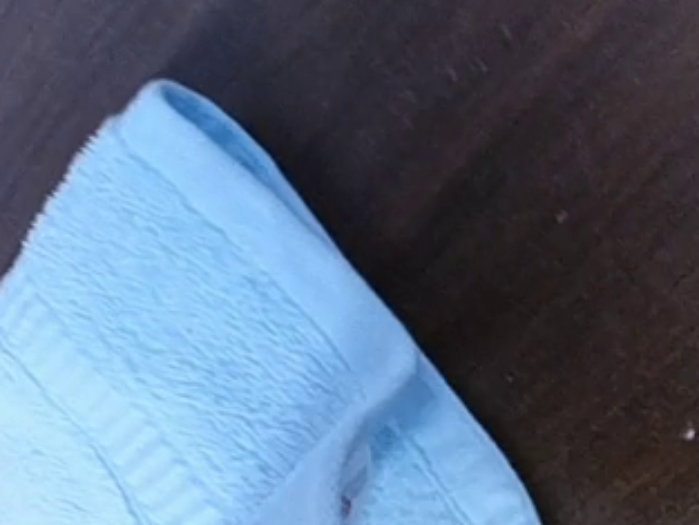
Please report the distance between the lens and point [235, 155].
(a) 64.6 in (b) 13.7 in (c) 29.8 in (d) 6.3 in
d
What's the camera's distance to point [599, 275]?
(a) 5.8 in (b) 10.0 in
a
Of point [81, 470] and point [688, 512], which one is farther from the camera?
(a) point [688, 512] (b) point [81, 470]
b
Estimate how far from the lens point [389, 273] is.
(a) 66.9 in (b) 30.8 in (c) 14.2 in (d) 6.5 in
d
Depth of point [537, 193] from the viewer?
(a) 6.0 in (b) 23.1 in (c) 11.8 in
a
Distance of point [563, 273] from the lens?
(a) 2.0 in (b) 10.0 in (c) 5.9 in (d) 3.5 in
c
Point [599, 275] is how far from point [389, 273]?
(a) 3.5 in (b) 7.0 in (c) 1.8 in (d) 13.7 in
c
